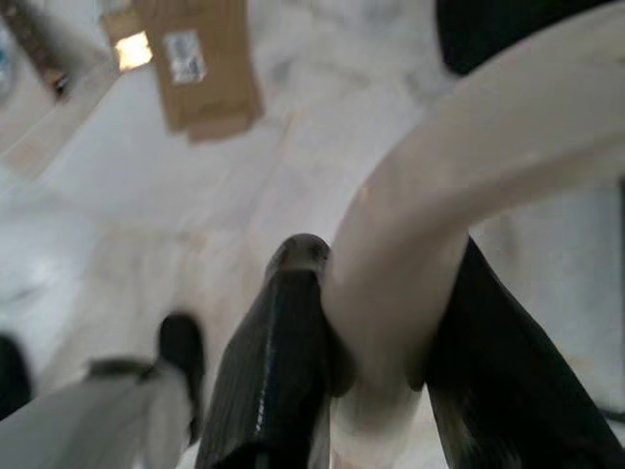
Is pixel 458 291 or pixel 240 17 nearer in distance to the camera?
pixel 458 291

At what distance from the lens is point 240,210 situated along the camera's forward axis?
64.3 centimetres

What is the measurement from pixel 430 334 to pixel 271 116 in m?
0.64

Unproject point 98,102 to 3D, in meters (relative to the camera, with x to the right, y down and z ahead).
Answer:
(-0.340, -0.195, 0.629)

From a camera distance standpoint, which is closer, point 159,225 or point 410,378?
point 410,378

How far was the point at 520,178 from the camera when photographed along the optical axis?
0.206 ft

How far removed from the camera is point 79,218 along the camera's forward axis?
1.996 ft

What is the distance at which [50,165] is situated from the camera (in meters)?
0.61

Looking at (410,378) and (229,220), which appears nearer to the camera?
(410,378)

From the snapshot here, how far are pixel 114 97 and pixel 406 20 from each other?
1.786 ft

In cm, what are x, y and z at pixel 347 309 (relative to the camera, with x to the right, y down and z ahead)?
(0.5, 1.3, 6.0)

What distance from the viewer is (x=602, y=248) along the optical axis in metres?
0.87

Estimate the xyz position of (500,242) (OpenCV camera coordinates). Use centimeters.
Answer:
(39.5, 3.7, 82.6)

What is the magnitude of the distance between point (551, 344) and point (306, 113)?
653 mm

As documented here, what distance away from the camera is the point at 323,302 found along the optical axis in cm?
6.2

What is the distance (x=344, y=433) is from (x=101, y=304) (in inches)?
24.24

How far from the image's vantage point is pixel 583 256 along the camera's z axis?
0.87 metres

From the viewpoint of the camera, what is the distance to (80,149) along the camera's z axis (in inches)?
24.33

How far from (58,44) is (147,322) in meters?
0.46

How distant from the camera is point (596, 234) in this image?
87.2 cm
